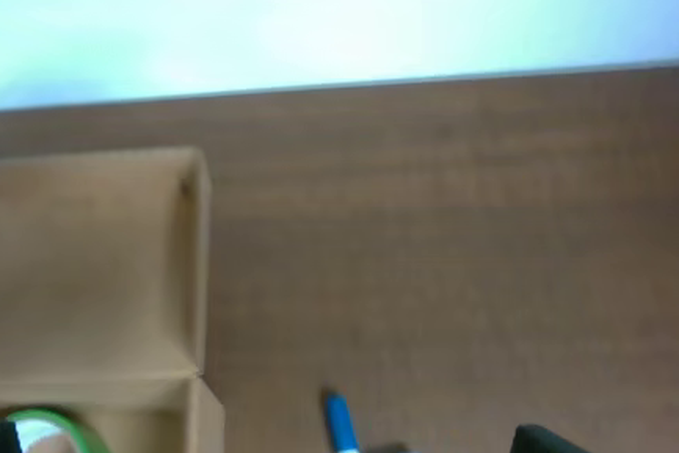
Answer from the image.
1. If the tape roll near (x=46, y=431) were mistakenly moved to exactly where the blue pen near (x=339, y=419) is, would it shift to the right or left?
right
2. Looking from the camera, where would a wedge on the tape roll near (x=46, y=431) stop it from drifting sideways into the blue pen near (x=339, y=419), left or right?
right
